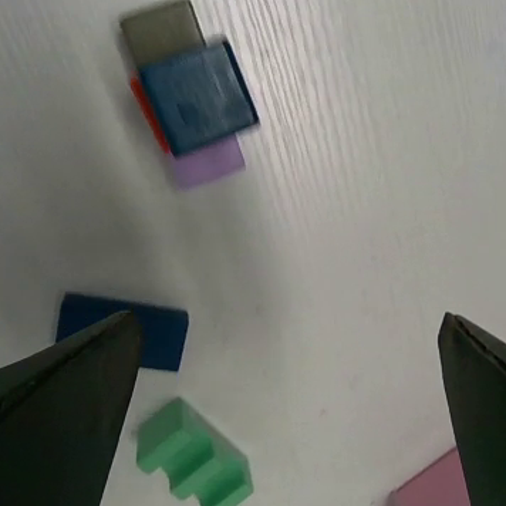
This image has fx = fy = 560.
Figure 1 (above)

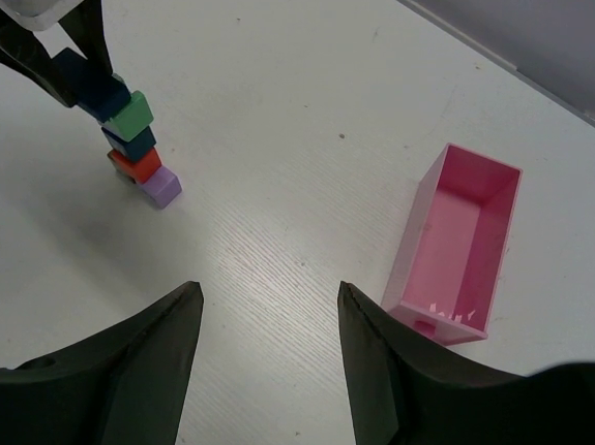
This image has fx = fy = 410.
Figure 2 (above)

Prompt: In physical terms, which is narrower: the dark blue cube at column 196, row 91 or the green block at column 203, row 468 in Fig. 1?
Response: the dark blue cube

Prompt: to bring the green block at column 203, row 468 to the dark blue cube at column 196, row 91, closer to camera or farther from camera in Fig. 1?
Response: closer

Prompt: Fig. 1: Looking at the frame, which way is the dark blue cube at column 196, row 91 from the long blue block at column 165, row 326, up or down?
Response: up

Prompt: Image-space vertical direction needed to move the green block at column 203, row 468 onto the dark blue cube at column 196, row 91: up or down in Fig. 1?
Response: up

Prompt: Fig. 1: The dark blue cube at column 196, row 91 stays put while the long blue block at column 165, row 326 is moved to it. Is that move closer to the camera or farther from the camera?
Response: closer

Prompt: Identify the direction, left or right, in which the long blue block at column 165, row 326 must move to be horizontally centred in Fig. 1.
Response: right

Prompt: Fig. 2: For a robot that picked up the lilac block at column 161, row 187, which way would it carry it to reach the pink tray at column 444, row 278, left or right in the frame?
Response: right

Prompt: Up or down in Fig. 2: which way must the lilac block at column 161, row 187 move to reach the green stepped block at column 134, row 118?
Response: up

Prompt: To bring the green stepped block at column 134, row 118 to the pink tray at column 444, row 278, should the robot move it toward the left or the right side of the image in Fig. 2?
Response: right

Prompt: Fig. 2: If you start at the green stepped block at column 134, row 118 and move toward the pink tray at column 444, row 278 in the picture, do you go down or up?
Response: down

